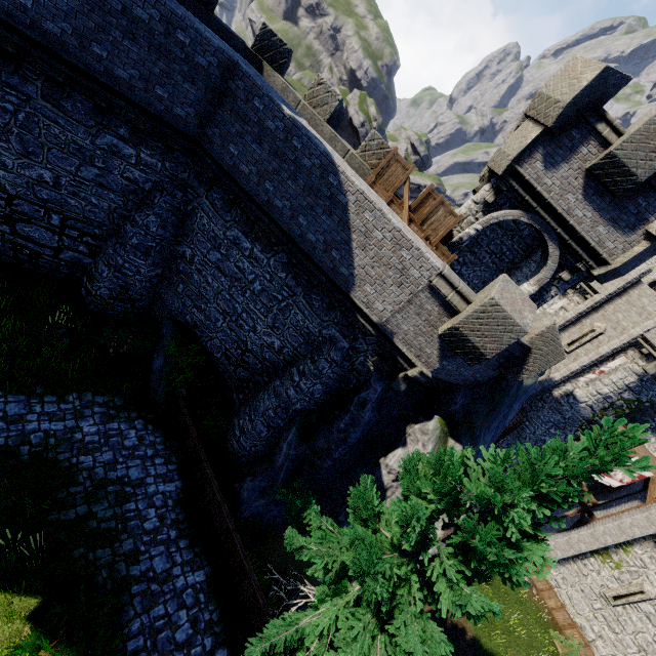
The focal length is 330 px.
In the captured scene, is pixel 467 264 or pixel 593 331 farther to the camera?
pixel 593 331

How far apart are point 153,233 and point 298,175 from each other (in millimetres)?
6128

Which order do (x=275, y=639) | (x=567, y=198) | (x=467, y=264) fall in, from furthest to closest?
(x=467, y=264) > (x=567, y=198) > (x=275, y=639)

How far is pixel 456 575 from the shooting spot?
248 inches

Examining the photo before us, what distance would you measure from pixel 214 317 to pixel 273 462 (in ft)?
20.3

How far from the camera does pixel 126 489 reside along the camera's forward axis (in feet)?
32.8

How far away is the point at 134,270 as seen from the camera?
12531mm

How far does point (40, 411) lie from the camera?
1010 centimetres

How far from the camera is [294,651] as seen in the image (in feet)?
24.6

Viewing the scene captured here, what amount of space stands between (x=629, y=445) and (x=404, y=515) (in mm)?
4043

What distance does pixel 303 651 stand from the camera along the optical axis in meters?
7.13

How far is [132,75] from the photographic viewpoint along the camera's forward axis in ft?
29.3

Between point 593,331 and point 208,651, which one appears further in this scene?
point 593,331

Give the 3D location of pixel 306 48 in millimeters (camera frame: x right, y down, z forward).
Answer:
(-4709, -62590, 73500)

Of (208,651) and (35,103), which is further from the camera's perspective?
(35,103)

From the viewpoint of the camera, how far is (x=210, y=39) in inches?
346

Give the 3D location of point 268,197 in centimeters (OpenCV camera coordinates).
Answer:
(-189, -411, 1031)

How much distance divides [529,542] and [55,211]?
16533 mm

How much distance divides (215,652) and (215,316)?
10187mm

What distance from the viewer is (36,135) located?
981 cm

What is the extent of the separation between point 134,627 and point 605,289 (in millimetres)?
28185

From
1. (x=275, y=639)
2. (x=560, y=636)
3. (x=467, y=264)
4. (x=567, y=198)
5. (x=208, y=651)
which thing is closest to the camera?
(x=275, y=639)

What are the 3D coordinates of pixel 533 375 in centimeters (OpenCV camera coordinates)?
(692, 161, 1105)
